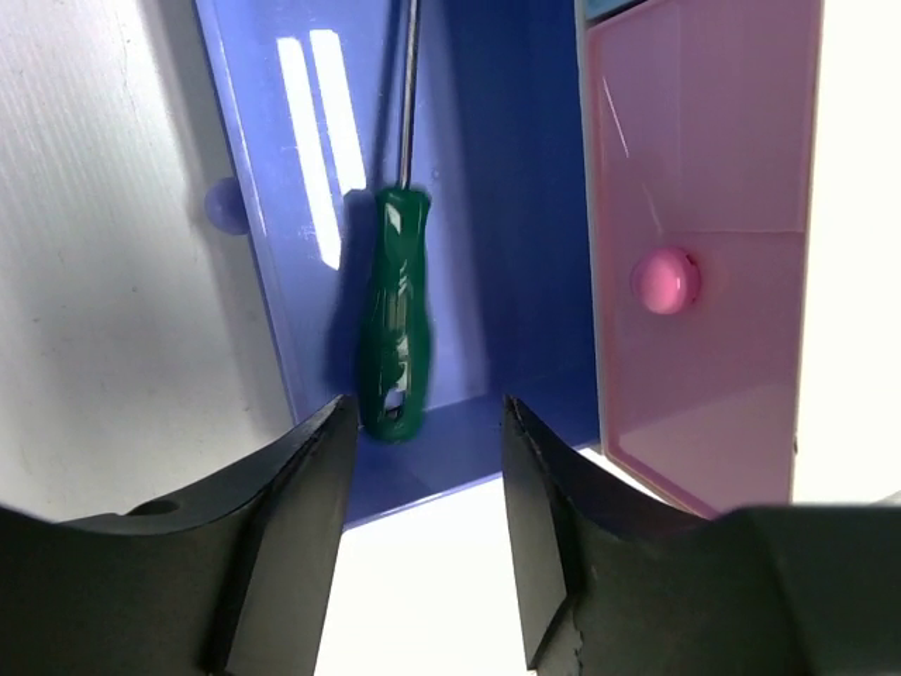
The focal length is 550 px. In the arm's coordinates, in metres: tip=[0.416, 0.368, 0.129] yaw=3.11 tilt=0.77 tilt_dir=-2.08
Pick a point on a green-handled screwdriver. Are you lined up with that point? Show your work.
Green-handled screwdriver: pixel (396, 337)
Spot straight below the gripper: (337, 335)
Gap right in the image ≈ 0.017 m
Gap up in the image ≈ 0.004 m
Image right, in the arm's axes = (cos(yaw), sin(yaw)) = (cos(3.11), sin(3.11)) = (-1.000, 0.032)
Image up, in the arm's axes = (-sin(yaw), cos(yaw)) = (-0.032, -1.000)
Move = gap right × image right + gap up × image up = 0.017 × (-1.000, 0.032) + 0.004 × (-0.032, -1.000) = (-0.017, -0.003) m
Goal = tip + move = (0.416, 0.368) + (-0.017, -0.003) = (0.399, 0.365) m
Distance to move = √((-0.017)² + (-0.003)²) = 0.017 m
Lined up (within 0.02 m)? 0.017 < 0.02, so yes
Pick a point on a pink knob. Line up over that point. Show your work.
Pink knob: pixel (665, 278)
Spot straight below the gripper: (337, 335)
Gap right in the image ≈ 0.063 m
Gap up in the image ≈ 0.034 m
Image right, in the arm's axes = (cos(yaw), sin(yaw)) = (cos(3.11), sin(3.11)) = (-1.000, 0.032)
Image up, in the arm's axes = (-sin(yaw), cos(yaw)) = (-0.032, -1.000)
Move = gap right × image right + gap up × image up = 0.063 × (-1.000, 0.032) + 0.034 × (-0.032, -1.000) = (-0.064, -0.032) m
Goal = tip + move = (0.416, 0.368) + (-0.064, -0.032) = (0.352, 0.336) m
Distance to move = √((-0.064)² + (-0.032)²) = 0.072 m
Lined up before moving (within 0.02 m)? 0.072 ≥ 0.02, so no
